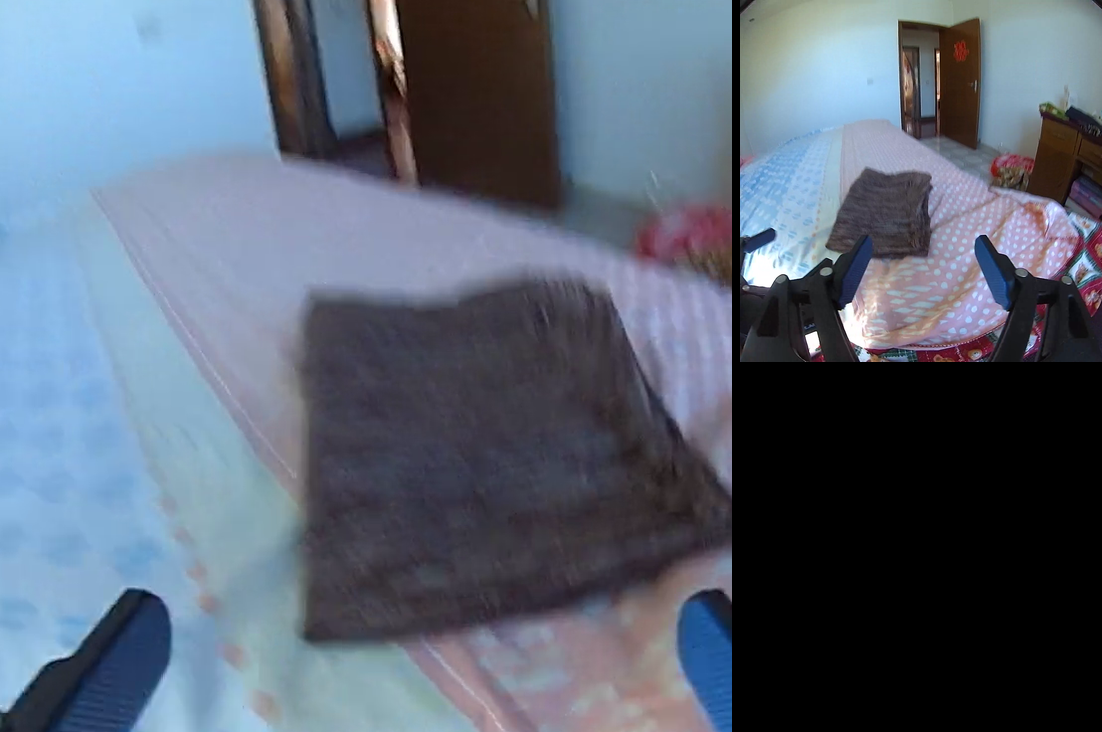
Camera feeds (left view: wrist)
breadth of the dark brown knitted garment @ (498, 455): 19.2 centimeters
